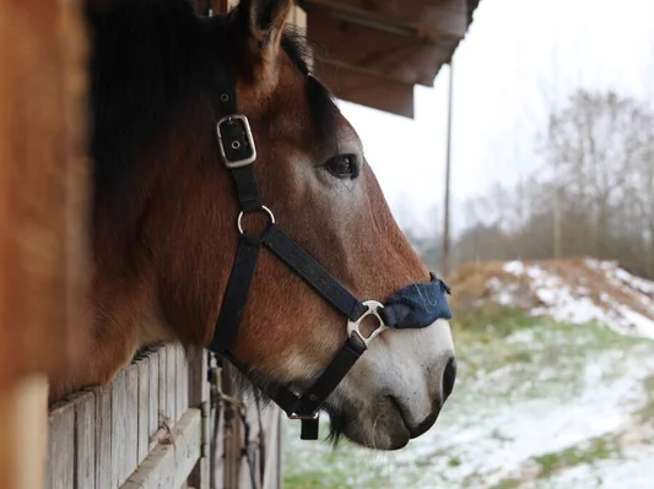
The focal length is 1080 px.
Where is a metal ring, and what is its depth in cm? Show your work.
Pixel: (369, 311)
Edge pixels: (358, 336), (380, 303)
Apparent span = √((380 − 358)² + (336 − 303)²) = 40 px
Real span ≈ 5.0 cm
Depth = focal length × real span / apparent span = 1080 × 5.0 / 40 = 135.0 cm
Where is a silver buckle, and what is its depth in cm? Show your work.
Pixel: (248, 140)
Edge pixels: (230, 114), (243, 166)
Apparent span = √((243 − 230)² + (166 − 114)²) = 54 px
Real span ≈ 6.4 cm
Depth = focal length × real span / apparent span = 1080 × 6.4 / 54 = 128.0 cm
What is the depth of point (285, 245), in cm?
131.3
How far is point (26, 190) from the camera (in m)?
0.83
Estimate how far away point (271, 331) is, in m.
1.32
